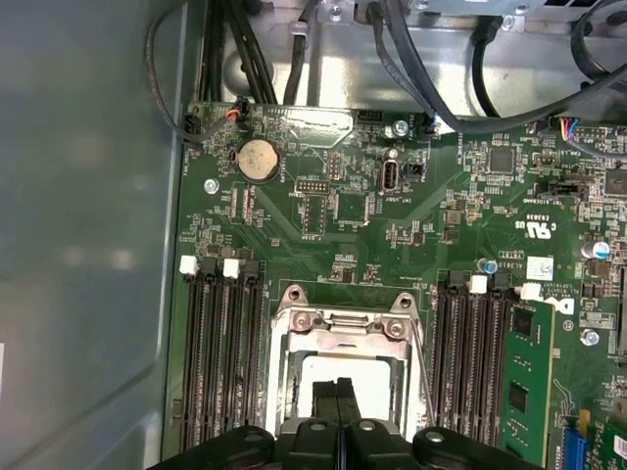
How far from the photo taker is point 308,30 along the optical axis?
0.700 feet

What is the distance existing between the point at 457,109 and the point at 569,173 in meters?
0.065

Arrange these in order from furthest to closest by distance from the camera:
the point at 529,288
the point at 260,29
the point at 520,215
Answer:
the point at 260,29, the point at 520,215, the point at 529,288

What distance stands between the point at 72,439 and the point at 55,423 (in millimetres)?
13

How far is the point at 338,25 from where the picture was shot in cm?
21.3

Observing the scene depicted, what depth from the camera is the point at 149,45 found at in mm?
159

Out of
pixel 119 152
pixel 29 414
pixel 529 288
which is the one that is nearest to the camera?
pixel 29 414

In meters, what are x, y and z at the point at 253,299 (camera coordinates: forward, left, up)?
(0.196, 0.029, -0.030)

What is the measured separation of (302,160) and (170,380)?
0.429ft

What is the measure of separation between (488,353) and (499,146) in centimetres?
10.4

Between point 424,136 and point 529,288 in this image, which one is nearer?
point 529,288

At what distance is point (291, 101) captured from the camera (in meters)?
0.211

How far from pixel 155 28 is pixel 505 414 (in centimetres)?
23.5

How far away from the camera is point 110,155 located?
5.52 inches

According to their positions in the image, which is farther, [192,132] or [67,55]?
[192,132]

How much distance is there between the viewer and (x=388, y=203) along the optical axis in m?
0.197

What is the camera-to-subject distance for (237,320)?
0.196m

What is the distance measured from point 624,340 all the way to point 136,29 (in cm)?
26.2

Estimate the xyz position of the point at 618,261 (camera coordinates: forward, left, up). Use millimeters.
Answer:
(192, -154, -11)

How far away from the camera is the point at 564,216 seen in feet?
0.635

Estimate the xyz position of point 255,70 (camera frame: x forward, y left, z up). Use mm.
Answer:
(210, 31, 91)

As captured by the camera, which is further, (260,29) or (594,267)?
(260,29)

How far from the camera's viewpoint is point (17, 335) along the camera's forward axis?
10.2 cm
